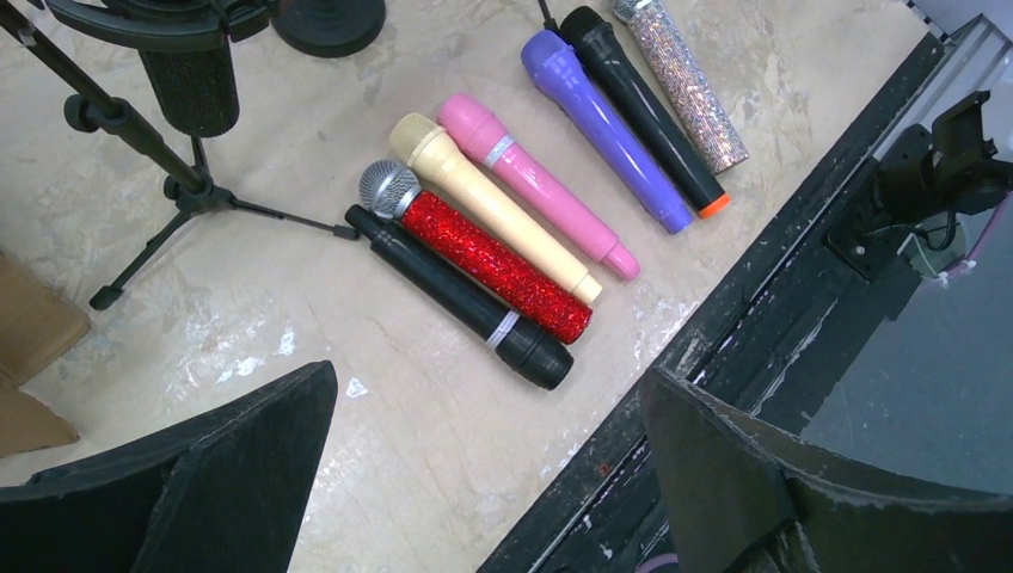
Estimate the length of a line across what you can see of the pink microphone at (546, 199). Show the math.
Real size ≈ 23.2 cm
Edges: (446, 101), (628, 279)
Apparent size = sqrt((628 - 446)^2 + (279 - 101)^2) = 255 px
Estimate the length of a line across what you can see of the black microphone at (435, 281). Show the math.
Real size ≈ 23.4 cm
Edges: (345, 215), (564, 376)
Apparent size = sqrt((564 - 345)^2 + (376 - 215)^2) = 272 px
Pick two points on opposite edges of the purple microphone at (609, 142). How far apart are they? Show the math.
Real size ≈ 23.1 cm
Edges: (532, 37), (675, 232)
Apparent size = sqrt((675 - 532)^2 + (232 - 37)^2) = 242 px
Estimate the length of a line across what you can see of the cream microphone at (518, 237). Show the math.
Real size ≈ 22.9 cm
Edges: (399, 122), (588, 304)
Apparent size = sqrt((588 - 399)^2 + (304 - 122)^2) = 262 px
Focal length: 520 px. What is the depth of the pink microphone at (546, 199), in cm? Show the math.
Depth = focal length * real size / apparent size = 520 * 23.2 / 255 = 47.3 cm
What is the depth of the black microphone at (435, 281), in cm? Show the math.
Depth = focal length * real size / apparent size = 520 * 23.4 / 272 = 44.7 cm
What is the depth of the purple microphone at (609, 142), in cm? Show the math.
Depth = focal length * real size / apparent size = 520 * 23.1 / 242 = 49.6 cm
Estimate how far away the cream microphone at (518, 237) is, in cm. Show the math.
Depth = focal length * real size / apparent size = 520 * 22.9 / 262 = 45.5 cm
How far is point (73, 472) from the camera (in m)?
0.07
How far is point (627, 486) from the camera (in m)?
0.46
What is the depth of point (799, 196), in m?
0.55
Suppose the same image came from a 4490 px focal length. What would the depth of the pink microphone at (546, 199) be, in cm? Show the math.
Depth = focal length * real size / apparent size = 4490 * 23.2 / 255 = 408.5 cm
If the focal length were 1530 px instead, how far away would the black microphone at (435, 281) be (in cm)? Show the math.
Depth = focal length * real size / apparent size = 1530 * 23.4 / 272 = 131.6 cm
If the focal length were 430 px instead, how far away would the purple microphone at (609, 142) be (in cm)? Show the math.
Depth = focal length * real size / apparent size = 430 * 23.1 / 242 = 41.0 cm
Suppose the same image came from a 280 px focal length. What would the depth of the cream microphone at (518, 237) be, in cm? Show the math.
Depth = focal length * real size / apparent size = 280 * 22.9 / 262 = 24.5 cm
